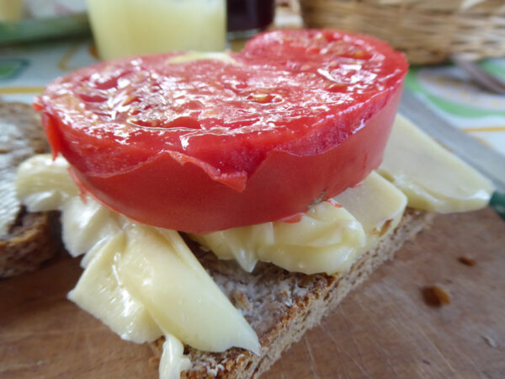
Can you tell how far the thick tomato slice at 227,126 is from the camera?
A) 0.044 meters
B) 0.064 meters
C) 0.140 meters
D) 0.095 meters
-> C
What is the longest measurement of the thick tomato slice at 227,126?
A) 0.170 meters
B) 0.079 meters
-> B
